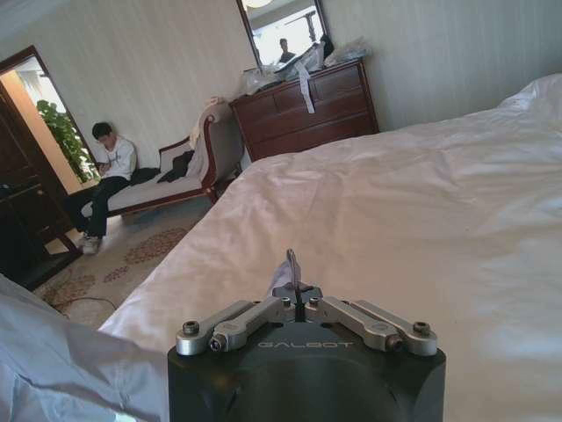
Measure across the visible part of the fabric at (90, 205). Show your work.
Actual size ≈ 63.0 cm
Endpoints: (78, 230), (103, 179)
Apparent size = √((103 - 78)² + (230 - 179)²) = 57 px
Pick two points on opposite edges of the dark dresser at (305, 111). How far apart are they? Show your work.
Actual size ≈ 114.8 cm
Endpoints: (240, 128), (370, 95)
Apparent size = √((370 - 240)² + (128 - 95)²) = 134 px
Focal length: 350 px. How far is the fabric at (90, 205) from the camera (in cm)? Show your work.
Distance from the camera = focal length × actual size / apparent size = 350 × 63.0 / 57 = 386.8 cm
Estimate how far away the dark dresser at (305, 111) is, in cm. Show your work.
Distance from the camera = focal length × actual size / apparent size = 350 × 114.8 / 134 = 299.9 cm
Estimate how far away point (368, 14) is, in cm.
291.0
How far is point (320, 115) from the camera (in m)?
2.881
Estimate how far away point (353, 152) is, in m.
1.303
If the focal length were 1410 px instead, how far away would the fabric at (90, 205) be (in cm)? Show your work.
Distance from the camera = focal length × actual size / apparent size = 1410 × 63.0 / 57 = 1558.4 cm
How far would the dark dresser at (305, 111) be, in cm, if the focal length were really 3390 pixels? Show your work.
Distance from the camera = focal length × actual size / apparent size = 3390 × 114.8 / 134 = 2904.3 cm
